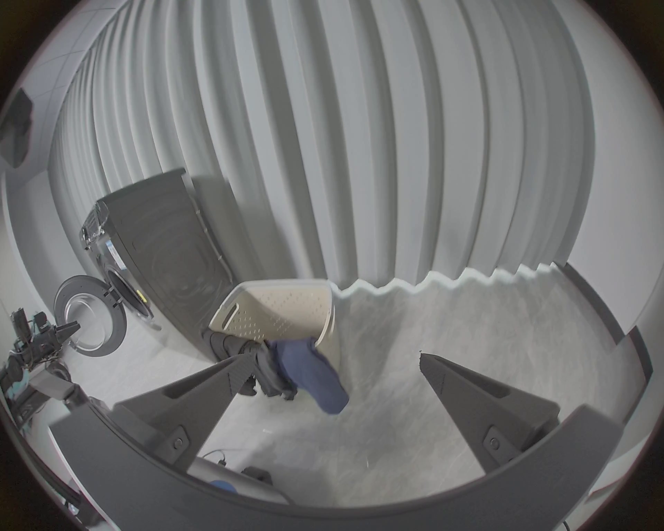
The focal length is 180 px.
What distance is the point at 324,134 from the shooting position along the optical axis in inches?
23.25

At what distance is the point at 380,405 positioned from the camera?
0.517 meters

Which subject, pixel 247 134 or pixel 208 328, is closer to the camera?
pixel 208 328

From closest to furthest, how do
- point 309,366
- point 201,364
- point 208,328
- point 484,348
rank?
point 309,366 → point 208,328 → point 484,348 → point 201,364

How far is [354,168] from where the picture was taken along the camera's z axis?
27.28 inches

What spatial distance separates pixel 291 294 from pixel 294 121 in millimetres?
697

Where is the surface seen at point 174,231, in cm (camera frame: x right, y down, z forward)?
(-63.1, -13.4, 56.6)

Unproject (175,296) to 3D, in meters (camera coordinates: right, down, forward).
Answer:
(-0.615, 0.124, 0.556)

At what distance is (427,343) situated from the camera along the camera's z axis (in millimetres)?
677

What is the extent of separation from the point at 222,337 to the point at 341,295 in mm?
692

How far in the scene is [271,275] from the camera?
101.3cm

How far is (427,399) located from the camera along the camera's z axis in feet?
1.624

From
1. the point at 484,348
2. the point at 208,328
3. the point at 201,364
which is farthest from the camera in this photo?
the point at 201,364

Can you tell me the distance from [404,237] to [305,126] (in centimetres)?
66.2

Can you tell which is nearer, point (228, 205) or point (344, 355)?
point (344, 355)

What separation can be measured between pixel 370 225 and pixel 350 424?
2.582 feet

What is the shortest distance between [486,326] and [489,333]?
0.136ft

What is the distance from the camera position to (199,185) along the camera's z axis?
716 mm

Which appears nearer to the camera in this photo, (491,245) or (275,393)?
(275,393)

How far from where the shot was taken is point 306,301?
2.127 feet

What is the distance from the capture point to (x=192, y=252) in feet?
2.152

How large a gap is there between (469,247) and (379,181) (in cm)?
58.9

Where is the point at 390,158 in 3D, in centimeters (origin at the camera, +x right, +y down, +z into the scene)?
(23.0, -42.9, 64.1)
